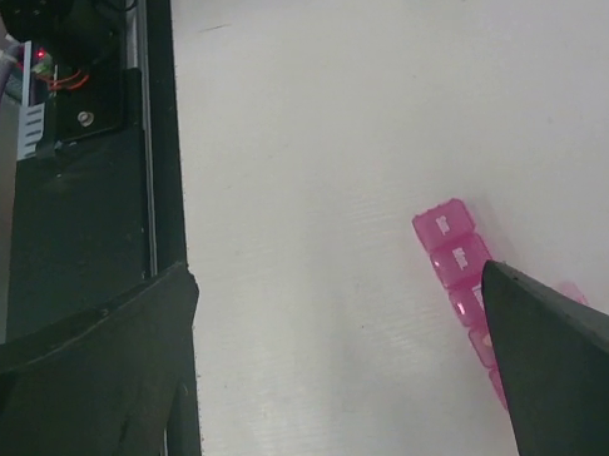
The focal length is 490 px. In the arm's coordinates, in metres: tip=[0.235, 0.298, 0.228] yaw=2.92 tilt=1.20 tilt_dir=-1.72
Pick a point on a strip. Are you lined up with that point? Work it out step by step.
Strip: pixel (454, 246)
Where the gripper would land if lowered vertically: (397, 332)
Offset right in the image ≈ 0.043 m
Offset up in the image ≈ 0.056 m
Image right, in the arm's axes = (cos(yaw), sin(yaw)) = (cos(2.92), sin(2.92)) = (-0.976, 0.220)
Image up, in the arm's axes = (-sin(yaw), cos(yaw)) = (-0.220, -0.976)
Move = offset right × image right + offset up × image up = 0.043 × (-0.976, 0.220) + 0.056 × (-0.220, -0.976) = (-0.054, -0.045) m
New position = tip + move = (0.235, 0.298) + (-0.054, -0.045) = (0.181, 0.253) m
Length of the move = √((-0.054)² + (-0.045)²) = 0.070 m
Lined up (within 0.02 m)? 0.070 ≥ 0.02, so no
